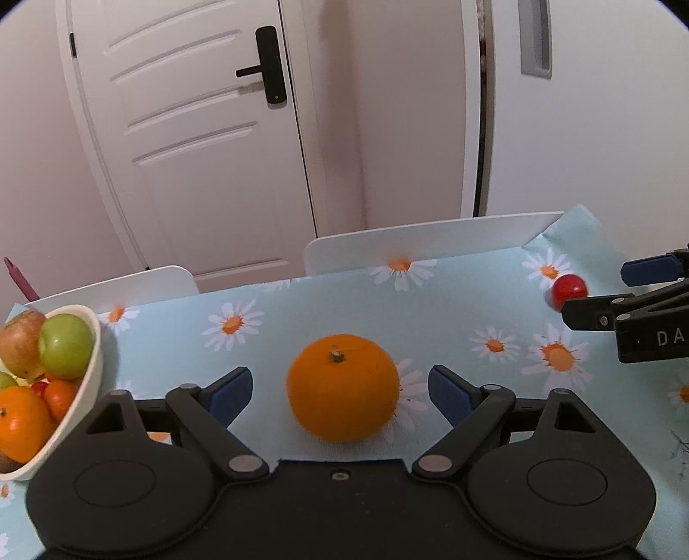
Depth of the spot at pixel <450, 74> minus depth of the spot at pixel <424, 459> (meters)? Reply in plain English.
Along the optical axis, the spot at pixel <450, 74> is offset behind the spot at pixel <424, 459> by 0.208 meters.

Give me the range from the camera to the spot at pixel <305, 437>. In meters, please. Reply in plain English.
Looking through the camera, the spot at pixel <305, 437> is about 0.176 meters away.

Kindly provide the distance between the spot at pixel <303, 219> and the spot at pixel <424, 459>. In meters, please. Reply in plain English.
The spot at pixel <303, 219> and the spot at pixel <424, 459> are 1.197 meters apart.

What's the z-distance of the spot at pixel <451, 76> from the camera (meters)? Reply in plain English.
From where the picture was taken, the spot at pixel <451, 76> is about 0.269 meters away.

Compare the depth of the spot at pixel <303, 219> and the spot at pixel <283, 38>; which is closer to the camera? Reply in plain English.
Measured from the camera, the closer of the spot at pixel <303, 219> and the spot at pixel <283, 38> is the spot at pixel <283, 38>.

how far is it the spot at pixel <283, 38> to the spot at pixel <436, 38>
In meters, please. Reply in plain English.
Taking depth into account, the spot at pixel <283, 38> and the spot at pixel <436, 38> are 0.760 meters apart.

i need the depth for the spot at pixel <436, 38>
In meters, please. Reply in plain English.
In camera coordinates, the spot at pixel <436, 38> has a depth of 0.268 meters.

